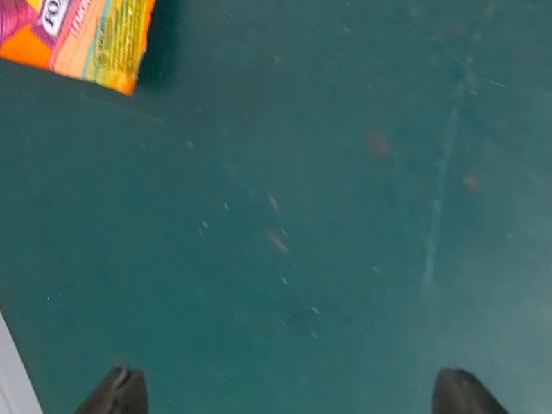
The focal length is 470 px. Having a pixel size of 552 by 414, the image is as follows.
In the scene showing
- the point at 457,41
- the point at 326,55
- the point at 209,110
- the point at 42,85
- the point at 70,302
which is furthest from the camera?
the point at 70,302

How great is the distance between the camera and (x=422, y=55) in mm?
170

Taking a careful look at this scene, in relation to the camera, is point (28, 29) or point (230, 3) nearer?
point (230, 3)

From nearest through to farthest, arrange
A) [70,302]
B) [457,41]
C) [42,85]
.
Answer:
[457,41] < [42,85] < [70,302]

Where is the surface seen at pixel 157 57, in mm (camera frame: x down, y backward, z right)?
(-67, -216, -56)

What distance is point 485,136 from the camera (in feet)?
0.554

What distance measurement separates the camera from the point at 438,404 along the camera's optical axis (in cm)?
10.6

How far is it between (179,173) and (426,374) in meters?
0.137

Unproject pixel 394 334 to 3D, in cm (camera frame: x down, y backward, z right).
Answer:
(4.8, -20.3, 5.0)

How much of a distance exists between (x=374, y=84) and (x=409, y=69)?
0.048 feet

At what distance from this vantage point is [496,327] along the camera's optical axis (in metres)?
0.186

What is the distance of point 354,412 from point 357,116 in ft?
0.404

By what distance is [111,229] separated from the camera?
25.1 cm

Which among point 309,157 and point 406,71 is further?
point 309,157

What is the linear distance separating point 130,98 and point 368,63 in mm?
119

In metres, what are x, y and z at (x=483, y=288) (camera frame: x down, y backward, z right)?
(0.028, -0.184, 0.081)

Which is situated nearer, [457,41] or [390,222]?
[457,41]

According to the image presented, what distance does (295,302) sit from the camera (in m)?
0.218

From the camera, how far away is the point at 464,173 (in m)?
0.175

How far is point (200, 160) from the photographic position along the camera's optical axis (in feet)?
0.721

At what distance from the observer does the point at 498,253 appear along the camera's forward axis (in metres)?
0.178

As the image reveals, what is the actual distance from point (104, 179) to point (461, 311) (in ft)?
0.588

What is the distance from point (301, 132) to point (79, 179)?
0.129m
